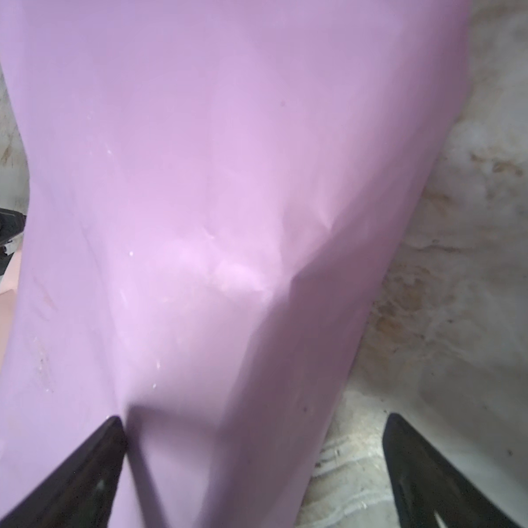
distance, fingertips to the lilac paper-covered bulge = 0.08m
